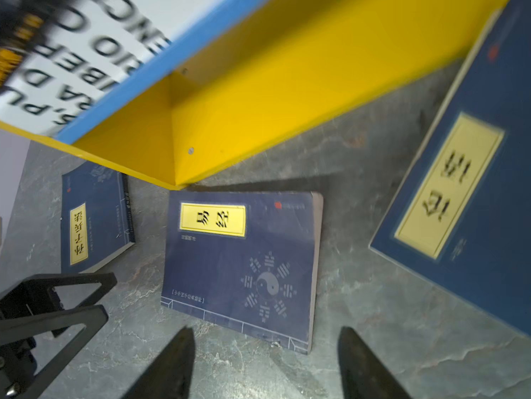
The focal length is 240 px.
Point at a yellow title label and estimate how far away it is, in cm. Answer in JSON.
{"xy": [78, 214], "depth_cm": 39.4}
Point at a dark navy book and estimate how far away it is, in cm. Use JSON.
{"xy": [242, 244], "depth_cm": 25.1}
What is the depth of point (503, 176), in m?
0.16
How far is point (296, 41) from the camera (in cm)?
27.0
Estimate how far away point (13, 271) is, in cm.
50.7
